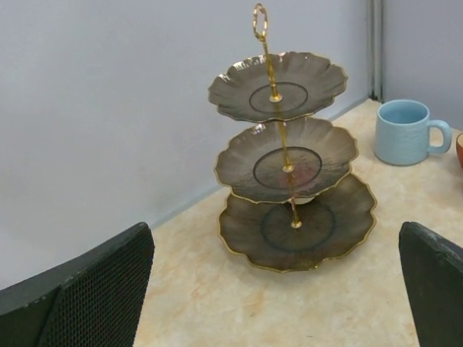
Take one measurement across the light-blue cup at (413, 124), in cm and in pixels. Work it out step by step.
Actual span: about 11.8 cm
Endpoints: (413, 101), (413, 164)
Span in the image = 164 - 101 = 63 px
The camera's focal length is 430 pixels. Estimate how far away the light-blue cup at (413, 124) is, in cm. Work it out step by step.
Distance = focal length * actual span / span in the image = 430 * 11.8 / 63 = 80.5 cm
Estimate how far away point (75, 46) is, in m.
0.583
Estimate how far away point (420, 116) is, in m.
0.776
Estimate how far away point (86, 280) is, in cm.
9.8
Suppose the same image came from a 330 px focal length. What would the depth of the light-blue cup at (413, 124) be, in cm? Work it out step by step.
Distance = focal length * actual span / span in the image = 330 * 11.8 / 63 = 61.8 cm
